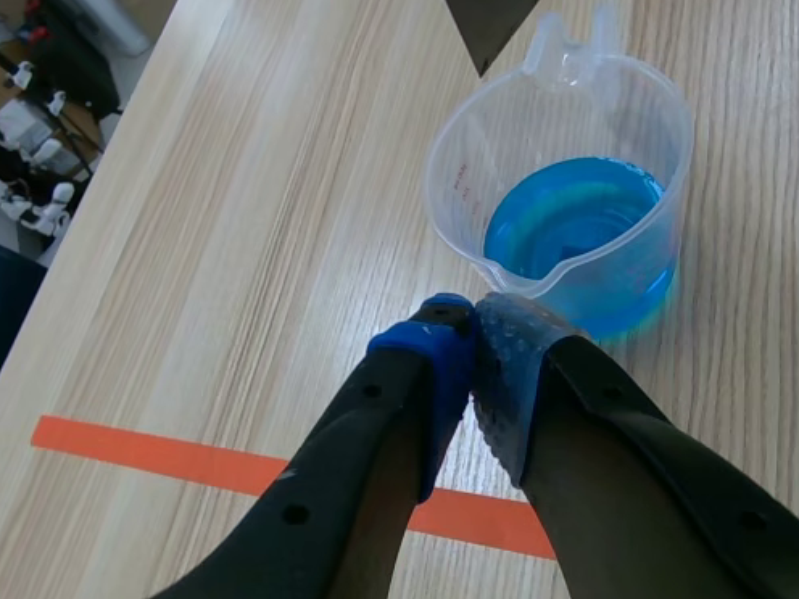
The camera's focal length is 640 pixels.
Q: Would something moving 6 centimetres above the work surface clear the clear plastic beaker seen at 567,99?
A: no
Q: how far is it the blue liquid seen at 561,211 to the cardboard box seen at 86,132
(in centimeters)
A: It's about 192.0 centimetres.
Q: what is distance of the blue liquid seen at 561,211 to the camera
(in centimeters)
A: About 27.8 centimetres.
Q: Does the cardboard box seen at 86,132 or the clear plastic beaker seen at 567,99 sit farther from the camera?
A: Looks like the cardboard box.
